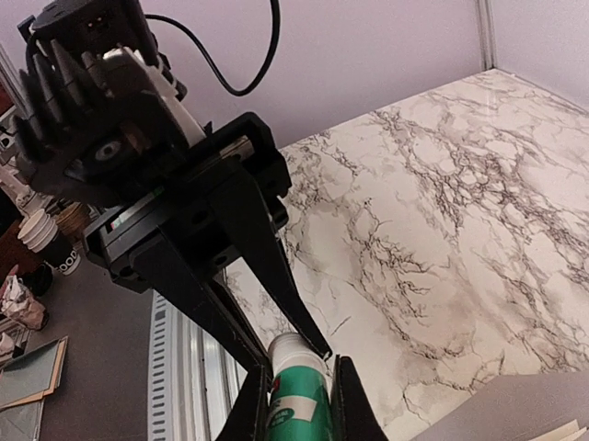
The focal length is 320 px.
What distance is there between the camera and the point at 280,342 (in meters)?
0.121

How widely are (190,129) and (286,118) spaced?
1.842 ft

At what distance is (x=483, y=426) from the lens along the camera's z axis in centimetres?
18.7

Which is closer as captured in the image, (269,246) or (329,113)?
(269,246)

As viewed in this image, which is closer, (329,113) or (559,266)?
(559,266)

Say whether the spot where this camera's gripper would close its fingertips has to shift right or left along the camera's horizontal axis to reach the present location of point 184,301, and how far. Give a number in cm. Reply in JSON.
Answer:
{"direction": "left", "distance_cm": 4.0}

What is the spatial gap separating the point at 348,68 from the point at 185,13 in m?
0.350

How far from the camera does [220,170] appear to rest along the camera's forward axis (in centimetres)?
12.4

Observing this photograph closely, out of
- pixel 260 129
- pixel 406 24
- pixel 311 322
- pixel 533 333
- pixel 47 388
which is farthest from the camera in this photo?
pixel 406 24

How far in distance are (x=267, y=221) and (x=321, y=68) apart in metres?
0.582

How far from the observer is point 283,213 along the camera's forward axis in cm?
17.4

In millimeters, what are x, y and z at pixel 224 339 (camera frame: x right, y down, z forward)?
(-24, 47, 115)

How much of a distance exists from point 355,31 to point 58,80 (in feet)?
2.161

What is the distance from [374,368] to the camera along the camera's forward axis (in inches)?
10.52

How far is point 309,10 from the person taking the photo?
0.526m

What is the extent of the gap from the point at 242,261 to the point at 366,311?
19.0 centimetres

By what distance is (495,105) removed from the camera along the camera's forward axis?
491 millimetres

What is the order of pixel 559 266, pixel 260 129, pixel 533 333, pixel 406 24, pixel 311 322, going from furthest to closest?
pixel 406 24 > pixel 559 266 > pixel 533 333 > pixel 260 129 > pixel 311 322

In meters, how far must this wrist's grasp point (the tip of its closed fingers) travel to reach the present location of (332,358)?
0.217

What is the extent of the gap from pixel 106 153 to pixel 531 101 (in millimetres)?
690

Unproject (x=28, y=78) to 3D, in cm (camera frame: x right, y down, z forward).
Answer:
(-5.4, -2.9, 4.6)

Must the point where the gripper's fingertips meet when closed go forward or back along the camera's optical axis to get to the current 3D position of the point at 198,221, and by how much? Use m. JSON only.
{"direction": "forward", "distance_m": 0.038}

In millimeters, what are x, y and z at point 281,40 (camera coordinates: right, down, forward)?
(-11, -347, 554)

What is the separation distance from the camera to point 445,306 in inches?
11.14

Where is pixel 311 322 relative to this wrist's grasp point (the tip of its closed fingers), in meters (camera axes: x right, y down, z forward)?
(0.008, -0.013, 0.022)

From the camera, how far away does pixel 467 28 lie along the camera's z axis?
0.592 metres

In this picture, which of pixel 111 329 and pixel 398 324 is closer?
pixel 398 324
